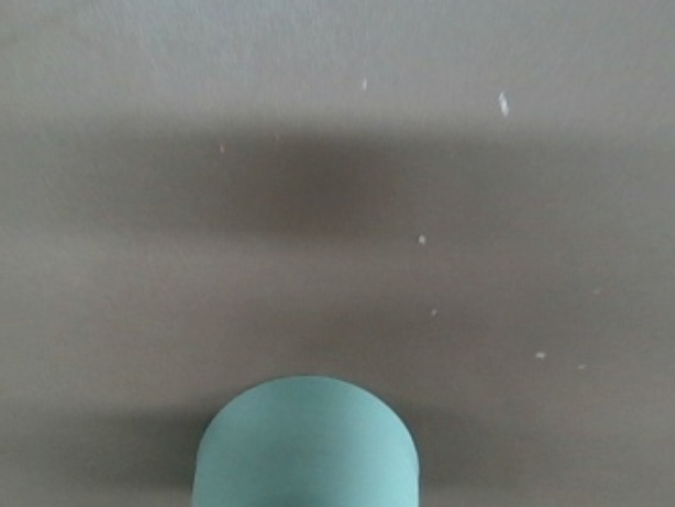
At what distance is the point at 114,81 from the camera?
210mm

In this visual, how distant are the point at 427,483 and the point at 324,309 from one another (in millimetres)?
73

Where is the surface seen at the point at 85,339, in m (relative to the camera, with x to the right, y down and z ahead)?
(-0.081, 0.028, 0.229)

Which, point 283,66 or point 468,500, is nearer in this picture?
point 283,66

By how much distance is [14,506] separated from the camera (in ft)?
0.800

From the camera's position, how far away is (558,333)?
9.10 inches

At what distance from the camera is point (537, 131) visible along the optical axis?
215 mm

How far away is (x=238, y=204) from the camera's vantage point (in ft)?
0.719

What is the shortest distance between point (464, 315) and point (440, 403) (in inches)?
1.24

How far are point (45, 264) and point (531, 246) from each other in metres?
0.150

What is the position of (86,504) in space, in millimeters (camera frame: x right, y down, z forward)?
(-88, 88, 244)

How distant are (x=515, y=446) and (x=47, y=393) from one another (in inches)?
6.19

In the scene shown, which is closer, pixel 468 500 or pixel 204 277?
pixel 204 277

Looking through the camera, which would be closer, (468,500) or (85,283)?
(85,283)

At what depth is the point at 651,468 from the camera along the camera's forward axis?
244 mm

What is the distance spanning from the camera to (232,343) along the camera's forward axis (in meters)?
0.230

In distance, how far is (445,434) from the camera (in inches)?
9.43

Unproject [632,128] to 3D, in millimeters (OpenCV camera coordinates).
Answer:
(86, -36, 216)

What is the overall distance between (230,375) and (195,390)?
0.043 feet

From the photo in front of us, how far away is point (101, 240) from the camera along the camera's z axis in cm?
22.1

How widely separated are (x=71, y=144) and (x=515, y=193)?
13.1 centimetres
